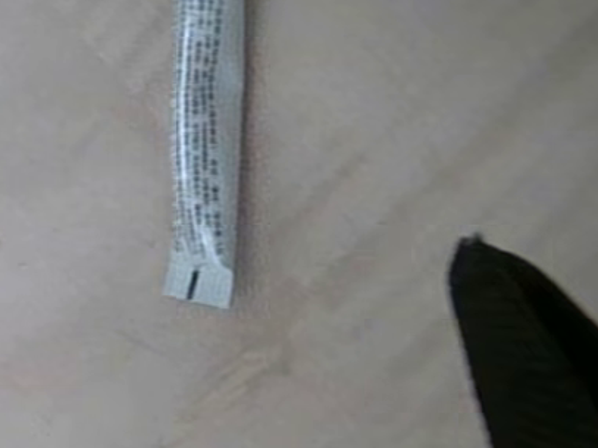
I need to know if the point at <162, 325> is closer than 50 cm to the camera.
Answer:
Yes
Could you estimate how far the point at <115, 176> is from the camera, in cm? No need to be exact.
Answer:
Roughly 19 cm
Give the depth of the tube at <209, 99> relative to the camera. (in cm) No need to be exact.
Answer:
Roughly 18 cm
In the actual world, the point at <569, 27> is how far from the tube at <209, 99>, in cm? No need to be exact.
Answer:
Roughly 6 cm
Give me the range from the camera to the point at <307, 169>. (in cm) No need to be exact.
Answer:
Roughly 19 cm
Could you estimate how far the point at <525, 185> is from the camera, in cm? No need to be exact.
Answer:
Roughly 19 cm
